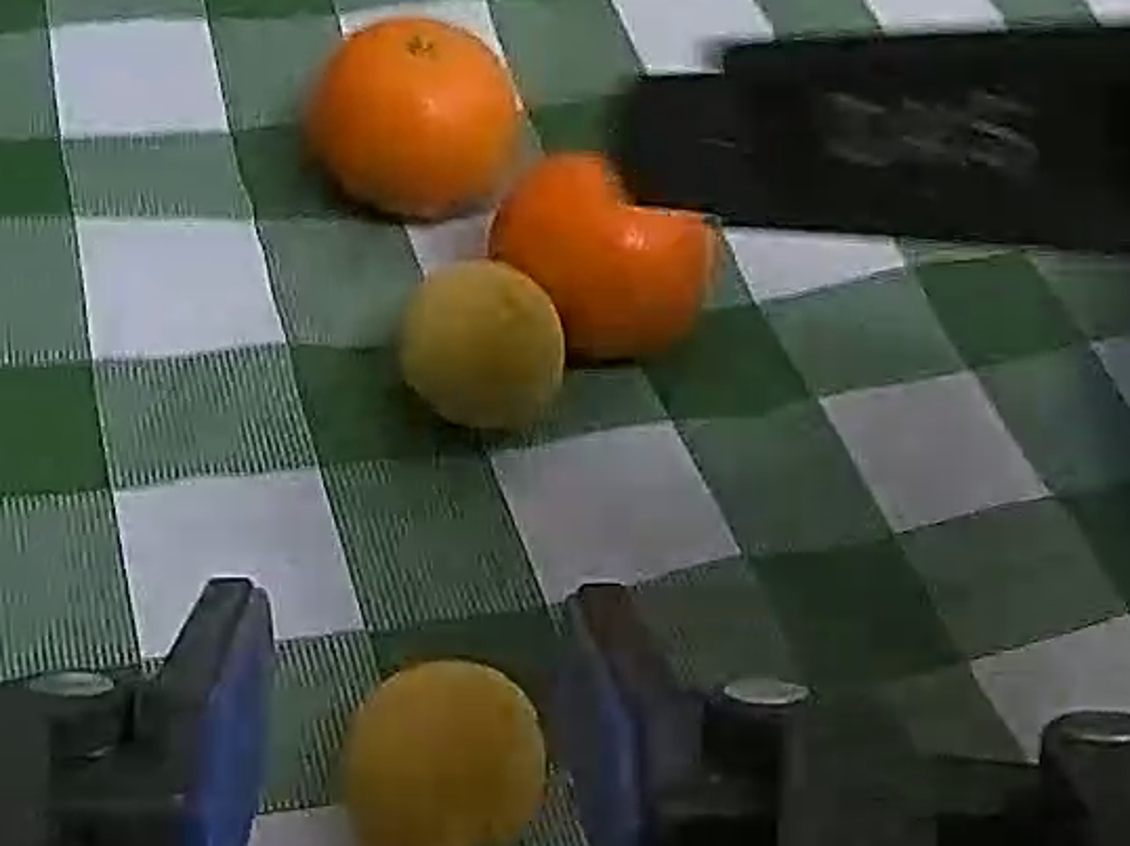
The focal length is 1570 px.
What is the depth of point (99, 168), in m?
0.288
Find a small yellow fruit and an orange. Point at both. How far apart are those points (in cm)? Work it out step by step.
Small yellow fruit: pixel (448, 758), depth ≈ 18.5 cm
Orange: pixel (414, 114), depth ≈ 28.1 cm
Difference in the image plane ≈ 8.6 cm
Depth difference = 28.1 - 18.5 = 9.6 cm
Total distance = √(difference in the image plane² + depth difference²) = √(8.6² + 9.6²) = 12.9 cm
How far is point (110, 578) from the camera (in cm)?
22.5
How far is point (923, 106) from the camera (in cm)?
14.6
